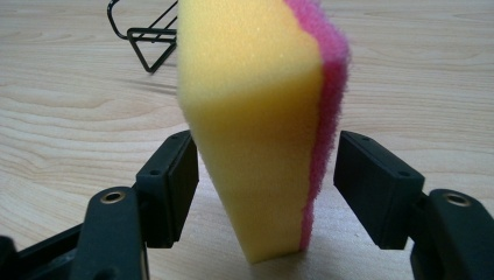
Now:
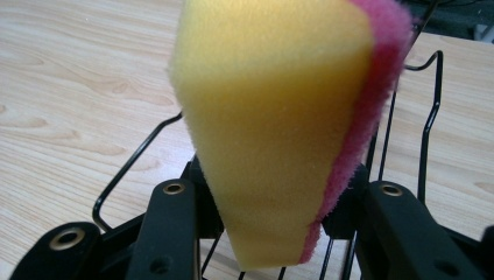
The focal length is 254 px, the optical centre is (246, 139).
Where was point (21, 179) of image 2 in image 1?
[57, 60]
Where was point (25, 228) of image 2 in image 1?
[63, 77]
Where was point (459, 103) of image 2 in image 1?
out of view
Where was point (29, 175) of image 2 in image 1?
[63, 57]
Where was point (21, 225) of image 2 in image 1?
[60, 77]
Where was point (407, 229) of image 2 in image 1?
on the gripper
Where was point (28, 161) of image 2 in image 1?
[61, 52]
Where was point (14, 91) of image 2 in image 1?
[47, 26]
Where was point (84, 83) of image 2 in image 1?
[96, 15]
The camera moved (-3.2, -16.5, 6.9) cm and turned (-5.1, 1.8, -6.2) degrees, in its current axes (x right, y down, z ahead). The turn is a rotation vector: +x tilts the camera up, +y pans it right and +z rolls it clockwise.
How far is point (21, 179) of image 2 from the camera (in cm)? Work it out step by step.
Match in image 1: (57, 60)
Lens distortion: small
Corrected for the turn = (57, 60) rotated by (5.1, -1.8, 6.2) degrees = (49, 10)
Parallax in y = 10 - 179 = -169 px
Pixels from centre = 10 - 139 = -129 px
Depth = (focal length * move down - pixels from centre * move ahead) / parallax = (254 * (-16.5) - (-129) * 6.9) / (-169) = (-4191 - (-890.1)) / (-169) = -3300.9 / (-169) = 19.5 cm
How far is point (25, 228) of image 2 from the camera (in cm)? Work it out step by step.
Match in image 1: (63, 77)
Lens distortion: small
Corrected for the turn = (63, 77) rotated by (5.1, -1.8, 6.2) degrees = (54, 30)
Parallax in y = 30 - 228 = -198 px
Pixels from centre = 30 - 139 = -109 px
Depth = (focal length * move down - pixels from centre * move ahead) / parallax = (254 * (-16.5) - (-109) * 6.9) / (-198) = (-4191 - (-752.1)) / (-198) = -3438.9 / (-198) = 17.4 cm
